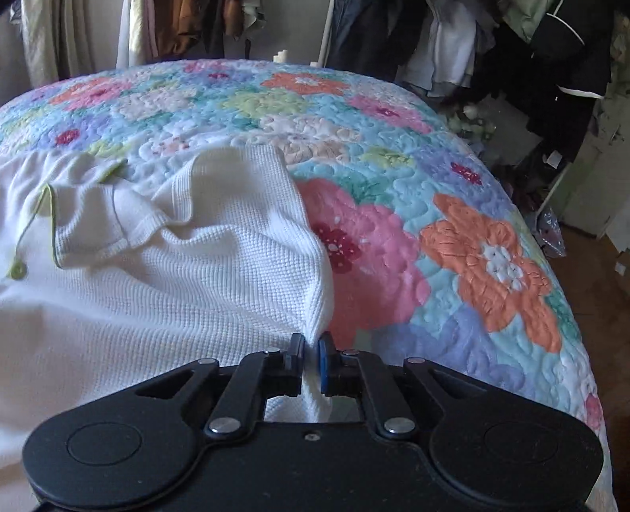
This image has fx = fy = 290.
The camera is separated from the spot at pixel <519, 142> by 1244mm.
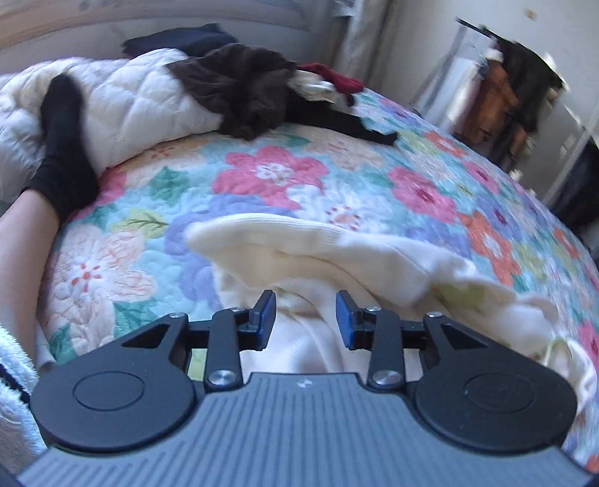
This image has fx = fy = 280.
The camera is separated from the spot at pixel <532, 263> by 460mm.
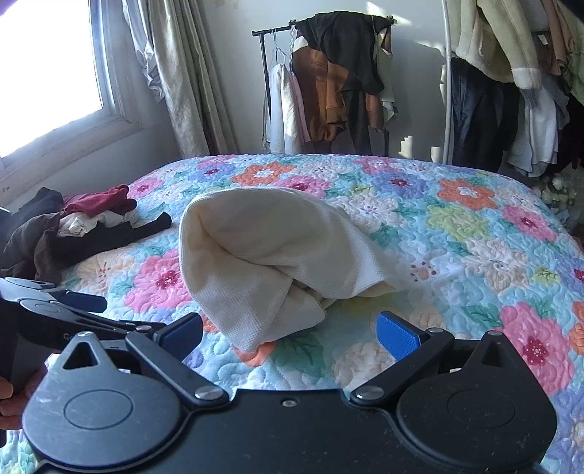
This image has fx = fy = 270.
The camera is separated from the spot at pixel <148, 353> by 70mm.
